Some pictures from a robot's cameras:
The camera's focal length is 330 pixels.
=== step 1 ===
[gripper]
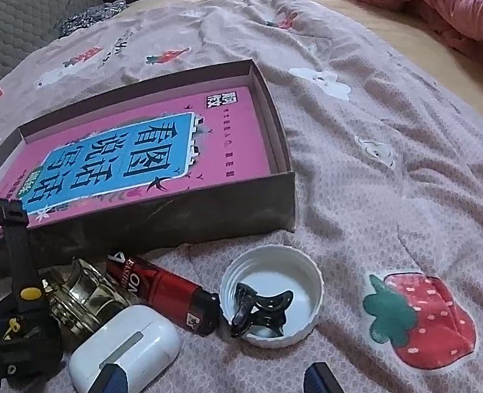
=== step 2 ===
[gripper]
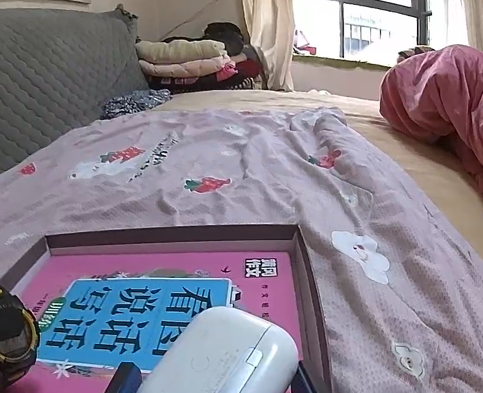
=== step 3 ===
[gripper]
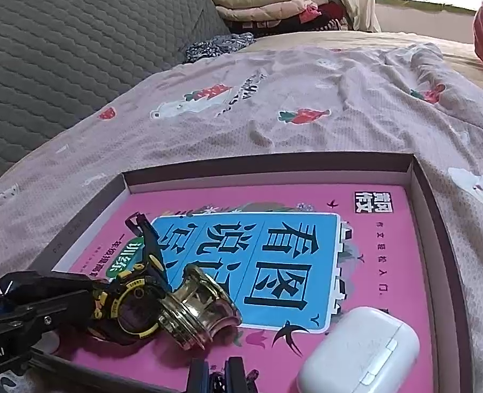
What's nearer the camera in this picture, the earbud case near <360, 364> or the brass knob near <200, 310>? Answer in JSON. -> {"answer": "earbud case"}
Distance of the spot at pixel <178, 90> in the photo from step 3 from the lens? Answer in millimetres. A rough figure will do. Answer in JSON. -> {"answer_mm": 747}
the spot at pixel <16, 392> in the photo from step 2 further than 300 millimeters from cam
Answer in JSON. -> {"answer": false}
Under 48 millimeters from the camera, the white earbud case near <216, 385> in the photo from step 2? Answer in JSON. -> {"answer": false}
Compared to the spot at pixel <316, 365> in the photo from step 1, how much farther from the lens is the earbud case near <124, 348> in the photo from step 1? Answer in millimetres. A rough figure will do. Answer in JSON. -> {"answer_mm": 33}
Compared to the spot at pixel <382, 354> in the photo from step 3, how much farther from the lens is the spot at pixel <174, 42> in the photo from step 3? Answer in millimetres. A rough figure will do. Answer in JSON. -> {"answer_mm": 1171}
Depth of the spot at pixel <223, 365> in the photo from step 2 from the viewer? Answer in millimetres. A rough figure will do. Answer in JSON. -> {"answer_mm": 93}
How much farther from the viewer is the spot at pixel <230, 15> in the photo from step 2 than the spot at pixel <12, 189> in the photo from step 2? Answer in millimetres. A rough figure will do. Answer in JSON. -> {"answer_mm": 1947}
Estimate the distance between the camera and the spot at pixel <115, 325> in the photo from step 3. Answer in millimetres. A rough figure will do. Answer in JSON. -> {"answer_mm": 166}
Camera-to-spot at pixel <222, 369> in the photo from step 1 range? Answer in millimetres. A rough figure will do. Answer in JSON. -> {"answer_mm": 134}
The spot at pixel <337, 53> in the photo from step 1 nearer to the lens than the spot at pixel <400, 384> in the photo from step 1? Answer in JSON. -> {"answer": false}
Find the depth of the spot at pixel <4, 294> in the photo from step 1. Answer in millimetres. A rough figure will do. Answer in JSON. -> {"answer_mm": 186}
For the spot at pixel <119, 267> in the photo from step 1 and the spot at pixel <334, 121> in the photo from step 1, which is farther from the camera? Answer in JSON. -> {"answer": "spot at pixel <334, 121> in the photo from step 1"}
